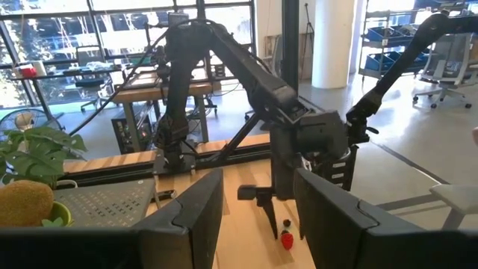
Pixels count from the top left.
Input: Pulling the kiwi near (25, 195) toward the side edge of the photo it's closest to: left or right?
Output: Left.
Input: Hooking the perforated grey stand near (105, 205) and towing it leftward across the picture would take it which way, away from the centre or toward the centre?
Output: Away from the centre.
